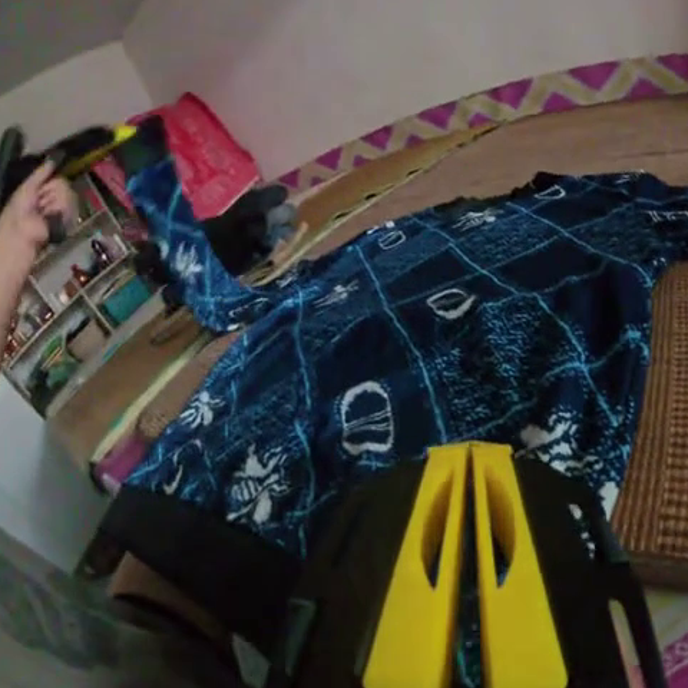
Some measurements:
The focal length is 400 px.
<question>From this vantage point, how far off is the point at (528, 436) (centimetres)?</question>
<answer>That's 28.5 centimetres.</answer>
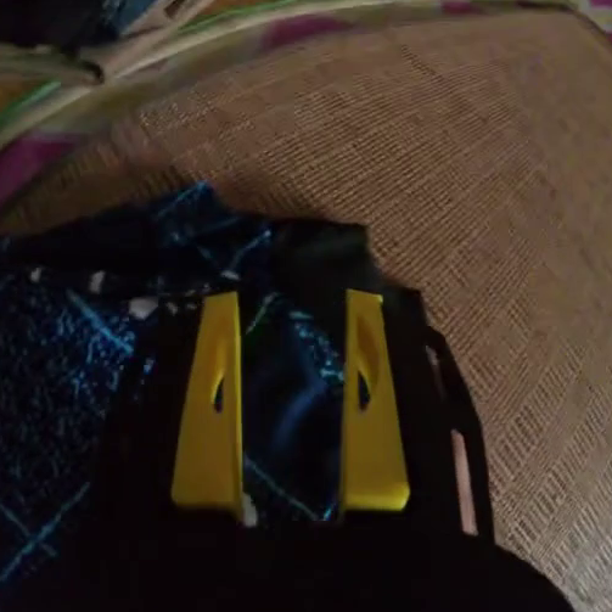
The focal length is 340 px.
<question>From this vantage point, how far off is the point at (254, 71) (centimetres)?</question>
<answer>That's 29.3 centimetres.</answer>
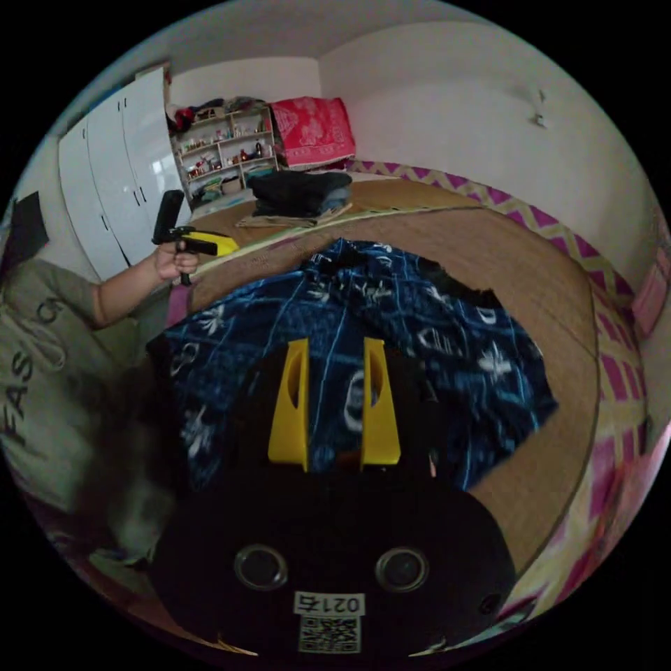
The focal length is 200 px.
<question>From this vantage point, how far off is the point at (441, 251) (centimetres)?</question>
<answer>That's 62.2 centimetres.</answer>
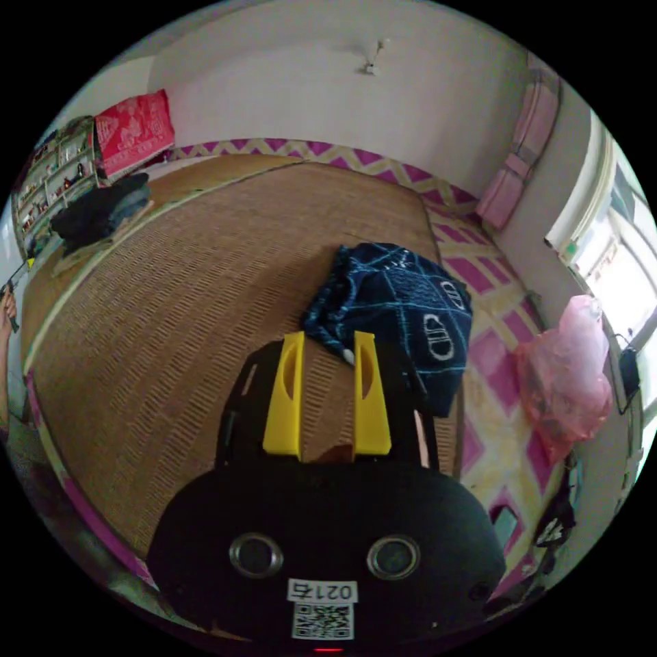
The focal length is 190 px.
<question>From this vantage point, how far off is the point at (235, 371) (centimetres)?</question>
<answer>That's 25.9 centimetres.</answer>
